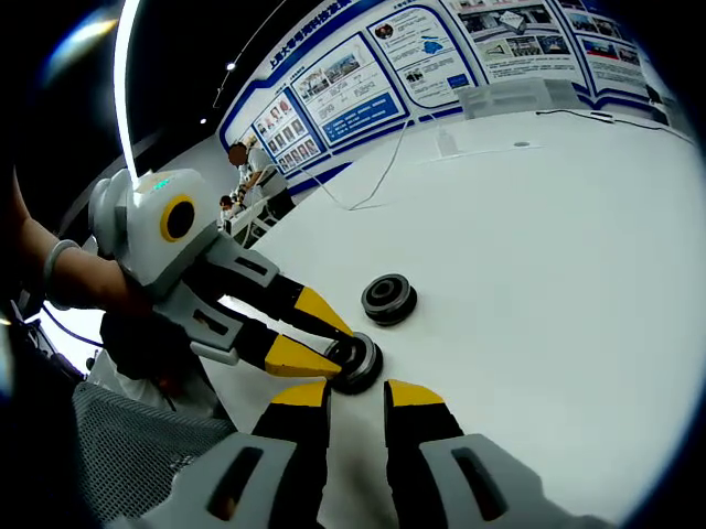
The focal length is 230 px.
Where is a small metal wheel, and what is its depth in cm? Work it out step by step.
Pixel: (388, 300)
Opposite edges: (370, 318), (408, 281)
Size in pixels = √((408 − 370)² + (318 − 281)²) = 53 px
Real size ≈ 4.2 cm
Distance from the camera = focal length × real size ÷ size in pixels = 230 × 4.2 ÷ 53 = 18.2 cm
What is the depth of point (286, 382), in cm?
18.1
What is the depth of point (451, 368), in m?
0.127
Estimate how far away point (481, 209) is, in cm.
24.0
